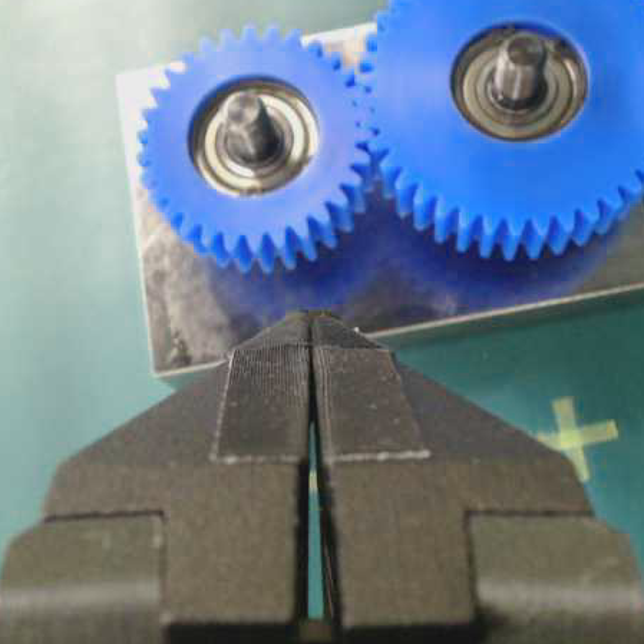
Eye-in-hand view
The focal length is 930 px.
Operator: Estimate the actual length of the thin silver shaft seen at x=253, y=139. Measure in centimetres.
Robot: 1.9 centimeters
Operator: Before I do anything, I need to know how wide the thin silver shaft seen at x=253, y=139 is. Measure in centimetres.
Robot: 1.2 centimeters
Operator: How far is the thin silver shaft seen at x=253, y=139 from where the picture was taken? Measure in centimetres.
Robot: 23.2 centimeters
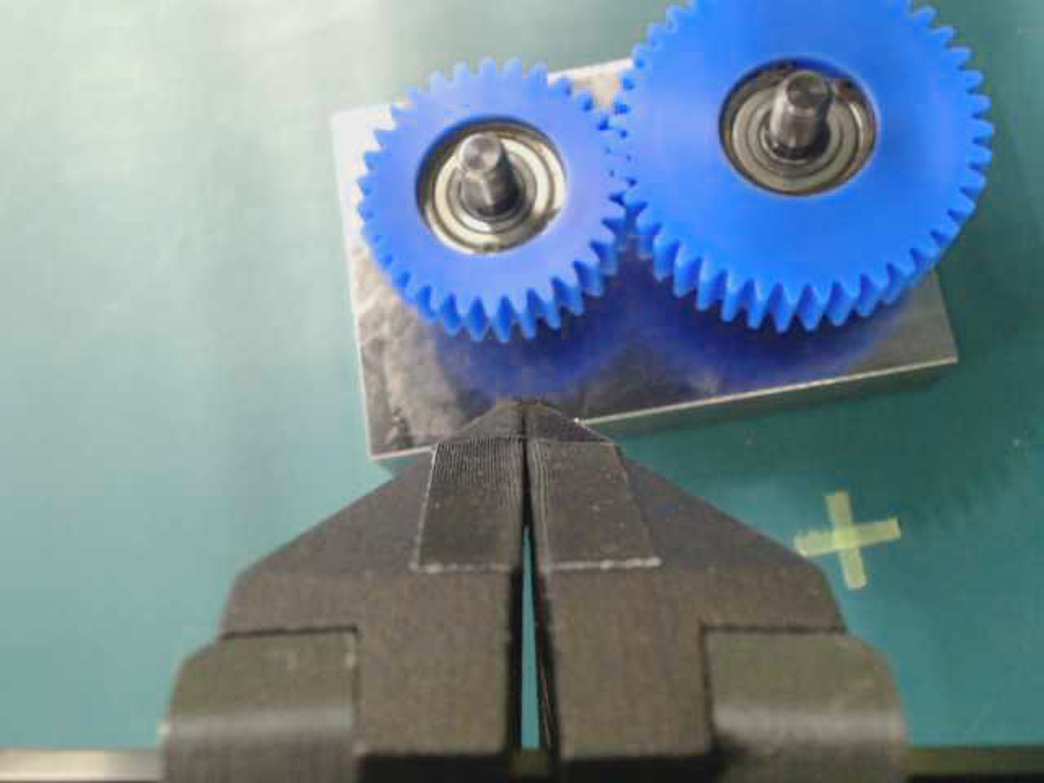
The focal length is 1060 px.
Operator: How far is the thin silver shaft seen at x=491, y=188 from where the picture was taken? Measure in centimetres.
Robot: 23.0 centimeters
